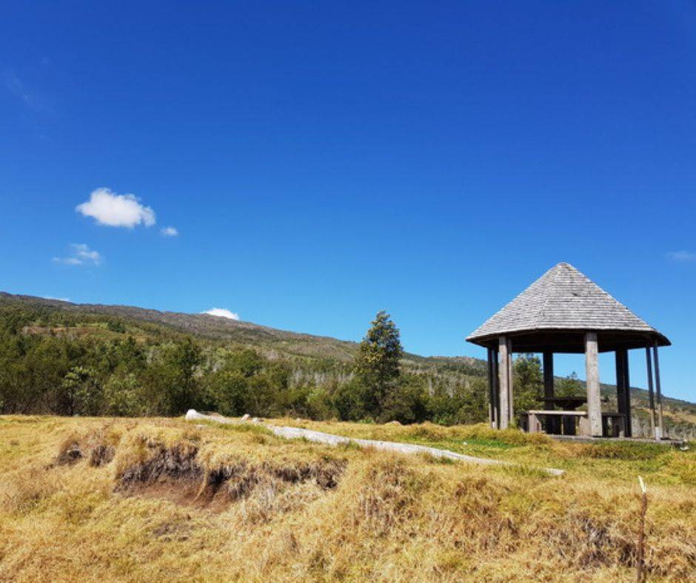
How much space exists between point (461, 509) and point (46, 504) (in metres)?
7.28

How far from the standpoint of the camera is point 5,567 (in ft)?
21.2

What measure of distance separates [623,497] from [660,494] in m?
0.48

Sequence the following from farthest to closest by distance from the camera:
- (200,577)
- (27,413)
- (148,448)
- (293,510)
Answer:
1. (27,413)
2. (148,448)
3. (293,510)
4. (200,577)

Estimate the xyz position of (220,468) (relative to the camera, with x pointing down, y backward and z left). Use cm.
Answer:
(312, -895, 225)

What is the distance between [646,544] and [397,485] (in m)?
3.06

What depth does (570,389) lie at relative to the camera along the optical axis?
38.7m

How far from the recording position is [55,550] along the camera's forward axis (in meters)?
6.93

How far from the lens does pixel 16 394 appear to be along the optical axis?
33.4 metres

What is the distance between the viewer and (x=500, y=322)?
16.4m

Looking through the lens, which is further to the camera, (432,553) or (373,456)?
(373,456)

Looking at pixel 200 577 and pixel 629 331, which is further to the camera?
pixel 629 331

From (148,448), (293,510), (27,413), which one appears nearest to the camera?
(293,510)

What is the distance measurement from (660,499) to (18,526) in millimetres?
8966

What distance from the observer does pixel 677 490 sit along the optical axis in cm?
639

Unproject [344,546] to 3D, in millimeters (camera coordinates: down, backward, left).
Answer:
(3266, -6508, 43)

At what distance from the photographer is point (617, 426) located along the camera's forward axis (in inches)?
602

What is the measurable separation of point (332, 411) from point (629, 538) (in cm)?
3907

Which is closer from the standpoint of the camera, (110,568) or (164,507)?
(110,568)

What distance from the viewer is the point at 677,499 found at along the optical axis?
584 cm

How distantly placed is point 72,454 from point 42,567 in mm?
5693

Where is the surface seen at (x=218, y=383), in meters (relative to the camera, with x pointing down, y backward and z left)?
(7.27, -40.09, 10.25)

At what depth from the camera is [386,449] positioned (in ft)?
29.6
